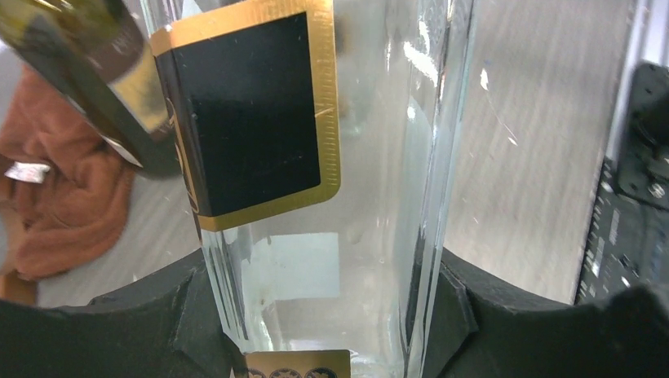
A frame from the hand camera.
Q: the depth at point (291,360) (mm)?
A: about 99 millimetres
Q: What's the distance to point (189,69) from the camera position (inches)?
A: about 2.6 inches
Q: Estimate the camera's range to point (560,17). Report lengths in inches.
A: about 19.1 inches
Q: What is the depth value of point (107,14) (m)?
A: about 0.218 metres
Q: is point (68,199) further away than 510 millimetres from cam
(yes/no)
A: no
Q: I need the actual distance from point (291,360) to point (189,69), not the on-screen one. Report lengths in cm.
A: about 8.0 centimetres
